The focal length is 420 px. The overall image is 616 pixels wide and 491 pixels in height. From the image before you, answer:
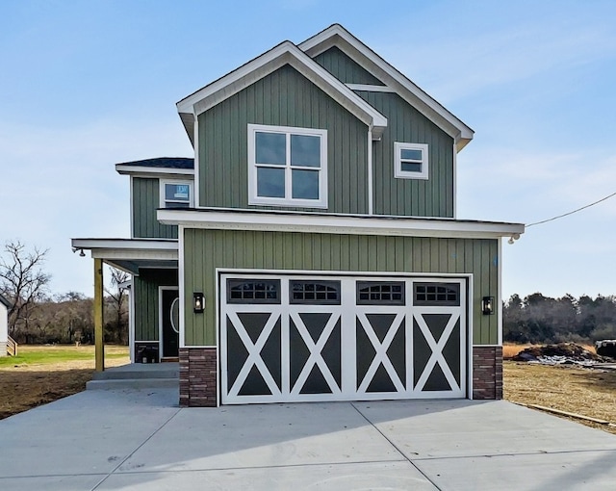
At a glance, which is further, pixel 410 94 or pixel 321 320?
pixel 410 94

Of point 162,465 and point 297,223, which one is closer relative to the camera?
point 162,465

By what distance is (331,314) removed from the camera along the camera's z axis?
7.93m

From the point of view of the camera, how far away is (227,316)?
24.9 feet

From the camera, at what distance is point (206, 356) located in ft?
24.2

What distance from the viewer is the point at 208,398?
7.32 m

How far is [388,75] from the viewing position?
10.0 metres

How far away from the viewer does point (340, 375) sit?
786 centimetres

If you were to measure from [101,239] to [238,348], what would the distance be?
4.31 meters

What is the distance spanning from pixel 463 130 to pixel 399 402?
6.38 meters

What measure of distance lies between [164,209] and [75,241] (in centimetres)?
344

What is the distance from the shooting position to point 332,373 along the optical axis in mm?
7844

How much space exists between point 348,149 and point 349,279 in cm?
287

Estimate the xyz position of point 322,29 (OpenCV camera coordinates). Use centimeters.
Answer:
(36, -515, 996)

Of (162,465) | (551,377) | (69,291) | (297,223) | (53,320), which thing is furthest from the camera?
(69,291)

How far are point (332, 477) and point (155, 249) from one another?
6.92 metres

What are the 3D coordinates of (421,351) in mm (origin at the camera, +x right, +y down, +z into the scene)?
(2200, 2069, 8125)

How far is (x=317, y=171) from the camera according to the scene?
8.79m

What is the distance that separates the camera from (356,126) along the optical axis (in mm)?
9008

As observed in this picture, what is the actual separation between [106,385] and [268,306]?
4.55m

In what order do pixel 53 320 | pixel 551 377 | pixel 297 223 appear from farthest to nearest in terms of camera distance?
1. pixel 53 320
2. pixel 551 377
3. pixel 297 223

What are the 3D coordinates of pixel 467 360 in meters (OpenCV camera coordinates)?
(3.12, 2.25, 8.17)

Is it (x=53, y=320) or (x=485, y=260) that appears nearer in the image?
(x=485, y=260)
